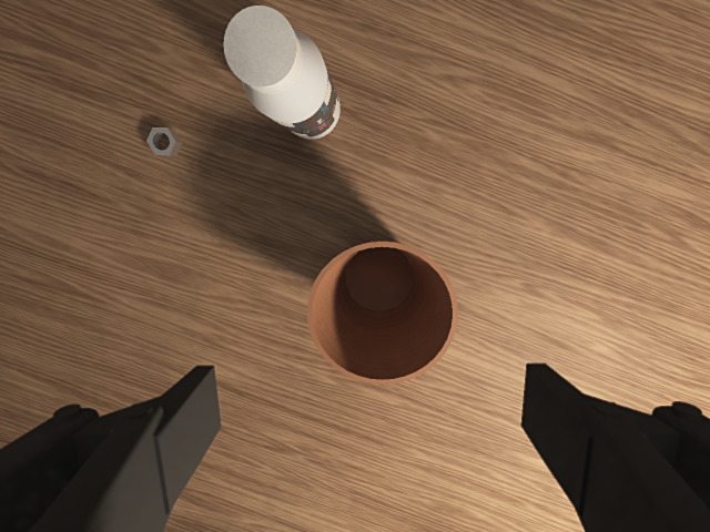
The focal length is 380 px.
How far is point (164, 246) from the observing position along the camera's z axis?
305mm

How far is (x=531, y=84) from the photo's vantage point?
26.7 centimetres

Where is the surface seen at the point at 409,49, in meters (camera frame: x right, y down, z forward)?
(0.039, -0.153, 0.265)

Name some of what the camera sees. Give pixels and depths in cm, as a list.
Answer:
- cup [382,313]: 30.0 cm
- nut [156,141]: 28.3 cm
- bottle [282,72]: 15.4 cm

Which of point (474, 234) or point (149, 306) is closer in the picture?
point (474, 234)

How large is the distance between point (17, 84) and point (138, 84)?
0.094 meters

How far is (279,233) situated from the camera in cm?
29.8

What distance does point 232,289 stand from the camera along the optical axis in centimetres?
31.0

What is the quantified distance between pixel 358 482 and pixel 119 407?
0.749ft

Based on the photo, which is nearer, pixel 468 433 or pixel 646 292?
pixel 646 292

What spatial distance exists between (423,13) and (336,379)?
0.942ft

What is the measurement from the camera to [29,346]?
0.330m

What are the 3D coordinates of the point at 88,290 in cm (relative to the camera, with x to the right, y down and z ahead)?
(-22.5, 2.1, 31.6)

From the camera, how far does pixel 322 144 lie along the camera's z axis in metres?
0.282

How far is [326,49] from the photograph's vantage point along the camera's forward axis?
268 millimetres

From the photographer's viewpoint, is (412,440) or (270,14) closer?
(270,14)

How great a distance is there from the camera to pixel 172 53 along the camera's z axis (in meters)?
0.273

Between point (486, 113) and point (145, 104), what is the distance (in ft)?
0.829
